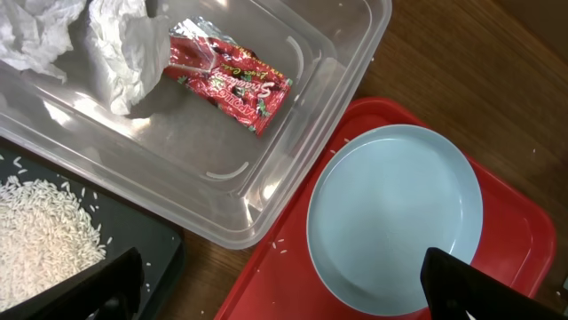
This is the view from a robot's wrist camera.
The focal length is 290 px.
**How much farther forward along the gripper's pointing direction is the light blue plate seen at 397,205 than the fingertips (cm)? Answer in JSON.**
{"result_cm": 17.4}

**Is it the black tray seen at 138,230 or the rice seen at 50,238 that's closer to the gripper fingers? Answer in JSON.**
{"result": "black tray"}

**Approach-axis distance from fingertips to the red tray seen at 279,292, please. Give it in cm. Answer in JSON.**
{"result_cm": 12.3}

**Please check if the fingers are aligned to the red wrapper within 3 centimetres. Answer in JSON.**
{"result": false}

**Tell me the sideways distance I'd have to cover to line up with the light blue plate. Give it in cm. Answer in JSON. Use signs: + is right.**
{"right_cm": 11.5}

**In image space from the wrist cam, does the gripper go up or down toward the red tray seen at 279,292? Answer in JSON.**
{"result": "down"}

